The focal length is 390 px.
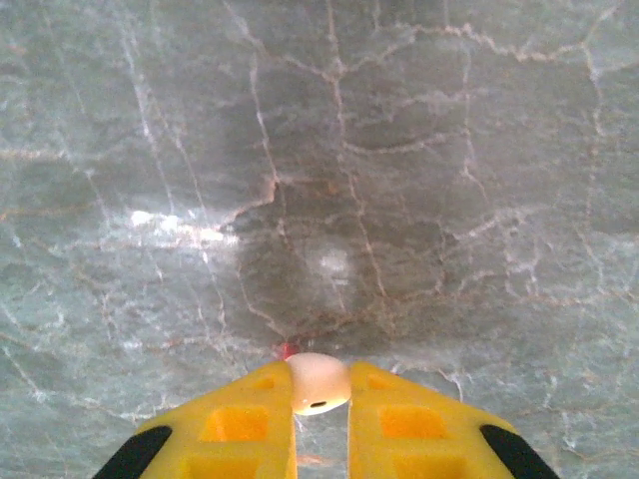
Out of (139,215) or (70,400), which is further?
(70,400)

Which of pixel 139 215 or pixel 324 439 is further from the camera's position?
pixel 324 439

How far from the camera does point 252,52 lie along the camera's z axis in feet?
0.215

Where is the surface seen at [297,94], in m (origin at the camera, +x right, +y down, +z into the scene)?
(-0.005, -0.025, 0.069)

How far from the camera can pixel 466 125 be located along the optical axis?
0.230 feet

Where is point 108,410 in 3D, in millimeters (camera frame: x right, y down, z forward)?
(-65, 53, 117)

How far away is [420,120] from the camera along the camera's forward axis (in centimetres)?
7.0

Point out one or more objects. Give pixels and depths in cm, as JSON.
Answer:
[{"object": "white earbud", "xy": [318, 383], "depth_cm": 8.9}]

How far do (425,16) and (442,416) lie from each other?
67mm

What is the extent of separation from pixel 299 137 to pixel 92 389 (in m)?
0.097

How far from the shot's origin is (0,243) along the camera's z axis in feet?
0.286

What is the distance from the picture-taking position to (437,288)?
0.089 metres

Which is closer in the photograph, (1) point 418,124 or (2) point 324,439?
(1) point 418,124

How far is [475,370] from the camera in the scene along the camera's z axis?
0.335ft

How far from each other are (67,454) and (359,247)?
126mm

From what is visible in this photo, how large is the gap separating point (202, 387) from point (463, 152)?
9.2 cm

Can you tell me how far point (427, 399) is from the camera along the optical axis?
7.2 cm

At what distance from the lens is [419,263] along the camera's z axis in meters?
0.086
